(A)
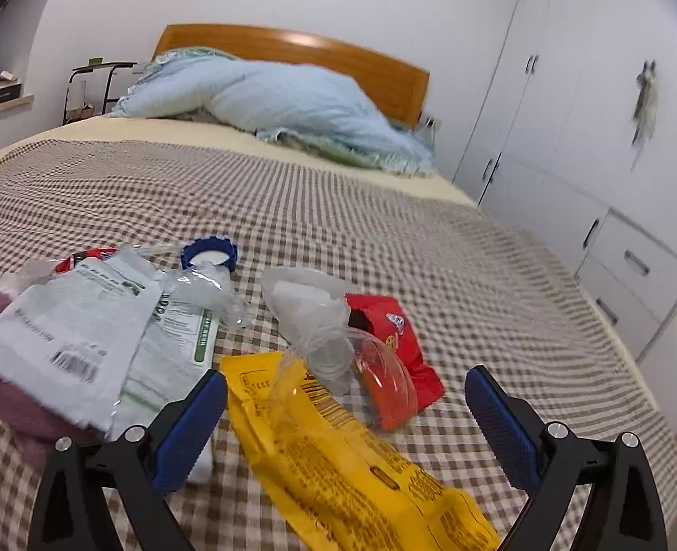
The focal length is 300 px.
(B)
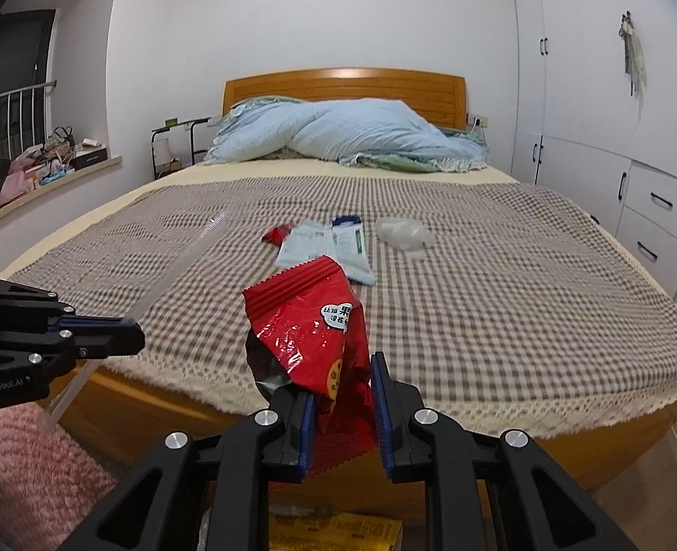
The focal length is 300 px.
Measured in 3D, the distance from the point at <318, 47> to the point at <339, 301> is 230.0 cm.
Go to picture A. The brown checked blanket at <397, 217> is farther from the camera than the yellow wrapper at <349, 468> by 40.5 cm.
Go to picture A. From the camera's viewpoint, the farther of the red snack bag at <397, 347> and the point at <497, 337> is the point at <497, 337>.
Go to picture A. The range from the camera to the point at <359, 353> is 19.1 cm.
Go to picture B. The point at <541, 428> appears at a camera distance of 18.7 cm.
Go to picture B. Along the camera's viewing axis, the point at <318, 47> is 169.4 cm out.
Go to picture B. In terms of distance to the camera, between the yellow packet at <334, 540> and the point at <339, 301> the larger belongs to the yellow packet at <334, 540>.
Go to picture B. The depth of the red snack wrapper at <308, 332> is 10.6 cm.
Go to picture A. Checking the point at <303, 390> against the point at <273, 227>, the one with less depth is the point at <303, 390>.
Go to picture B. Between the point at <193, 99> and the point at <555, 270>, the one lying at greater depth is the point at <193, 99>.
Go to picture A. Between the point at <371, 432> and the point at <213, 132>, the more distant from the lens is the point at <213, 132>.
